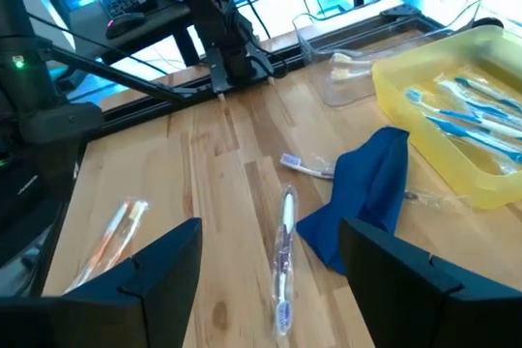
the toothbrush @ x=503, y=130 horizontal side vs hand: Right
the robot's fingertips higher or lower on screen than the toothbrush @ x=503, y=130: Lower
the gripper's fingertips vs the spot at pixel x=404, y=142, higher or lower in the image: Lower
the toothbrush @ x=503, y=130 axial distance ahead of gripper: 27 cm
